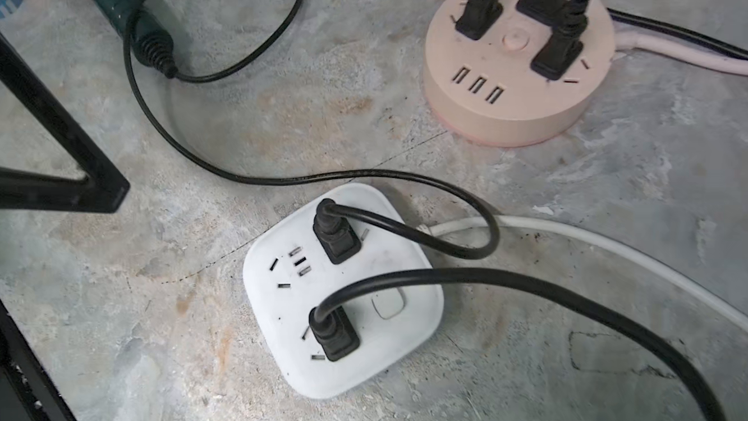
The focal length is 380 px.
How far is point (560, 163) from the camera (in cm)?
23.7
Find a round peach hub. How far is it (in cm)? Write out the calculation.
Pixel: (519, 63)
Opposite edges: (431, 22), (591, 95)
Span in pixels = √((591 - 431)² + (95 - 22)²) = 176 px
Actual span ≈ 10.5 cm
Distance = focal length · actual span / span in pixels = 380 · 10.5 / 176 = 22.7 cm
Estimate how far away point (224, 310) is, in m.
0.251
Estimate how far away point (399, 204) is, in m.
0.249
